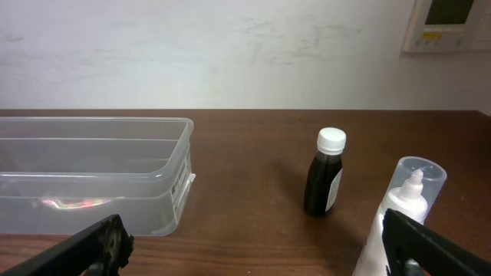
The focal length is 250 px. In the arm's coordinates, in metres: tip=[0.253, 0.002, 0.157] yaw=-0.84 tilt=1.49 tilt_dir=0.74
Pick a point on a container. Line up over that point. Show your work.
Container: at (58, 167)
Where the gripper would land: below the image
Error right in the image ≈ -0.298 m
Error up in the image ≈ 0.251 m
Image right, in the arm's axes = (cos(yaw), sin(yaw)) = (cos(-0.84), sin(-0.84)) = (0.667, -0.745)
Image up, in the arm's axes = (-sin(yaw), cos(yaw)) = (0.745, 0.667)
Move = error right * image right + error up * image up = -0.298 * (0.667, -0.745) + 0.251 * (0.745, 0.667) = (-0.012, 0.389) m
Target = tip + move = (0.253, 0.002) + (-0.012, 0.389) = (0.241, 0.391) m
Length of the move = sqrt((-0.012)^2 + 0.389^2) = 0.389 m
Lined up to begin with (within 0.02 m)? 0.389 >= 0.02, so no
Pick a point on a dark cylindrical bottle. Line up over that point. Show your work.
Dark cylindrical bottle: at (326, 165)
Where the gripper would land: below the image
Error right in the image ≈ 0.093 m
Error up in the image ≈ 0.169 m
Image right, in the arm's axes = (cos(yaw), sin(yaw)) = (cos(-0.84), sin(-0.84)) = (0.667, -0.745)
Image up, in the arm's axes = (-sin(yaw), cos(yaw)) = (0.745, 0.667)
Move = error right * image right + error up * image up = 0.093 * (0.667, -0.745) + 0.169 * (0.745, 0.667) = (0.188, 0.043) m
Target = tip + move = (0.253, 0.002) + (0.188, 0.043) = (0.441, 0.045) m
Length of the move = sqrt(0.188^2 + 0.043^2) = 0.193 m
Lined up to begin with (within 0.02 m)? 0.193 >= 0.02, so no
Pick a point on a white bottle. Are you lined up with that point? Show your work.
White bottle: at (410, 199)
Where the gripper would land: below the image
Error right in the image ≈ 0.115 m
Error up in the image ≈ 0.064 m
Image right, in the arm's axes = (cos(yaw), sin(yaw)) = (cos(-0.84), sin(-0.84)) = (0.667, -0.745)
Image up, in the arm's axes = (-sin(yaw), cos(yaw)) = (0.745, 0.667)
Move = error right * image right + error up * image up = 0.115 * (0.667, -0.745) + 0.064 * (0.745, 0.667) = (0.124, -0.043) m
Target = tip + move = (0.253, 0.002) + (0.124, -0.043) = (0.377, -0.041) m
Length of the move = sqrt(0.124^2 + (-0.043)^2) = 0.131 m
Lined up (within 0.02 m)? 0.131 >= 0.02, so no
